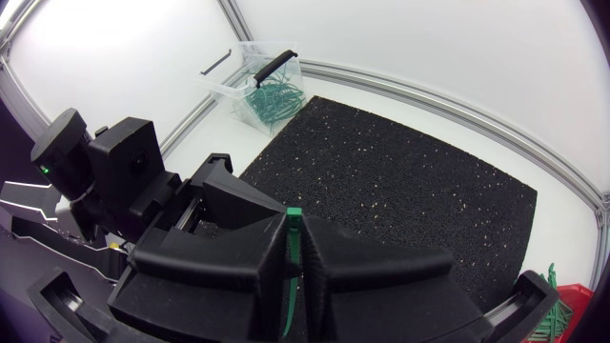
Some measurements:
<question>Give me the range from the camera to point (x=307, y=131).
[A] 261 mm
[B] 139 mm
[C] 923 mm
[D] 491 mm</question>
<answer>D</answer>
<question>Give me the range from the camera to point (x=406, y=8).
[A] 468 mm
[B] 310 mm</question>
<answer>B</answer>
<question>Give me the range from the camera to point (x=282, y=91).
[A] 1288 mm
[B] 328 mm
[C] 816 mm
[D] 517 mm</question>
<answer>D</answer>
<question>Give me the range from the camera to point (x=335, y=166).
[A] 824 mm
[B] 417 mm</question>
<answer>B</answer>
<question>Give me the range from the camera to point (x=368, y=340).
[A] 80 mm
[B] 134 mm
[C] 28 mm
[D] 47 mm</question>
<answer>C</answer>
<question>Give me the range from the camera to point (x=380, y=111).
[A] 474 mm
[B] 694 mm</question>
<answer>A</answer>
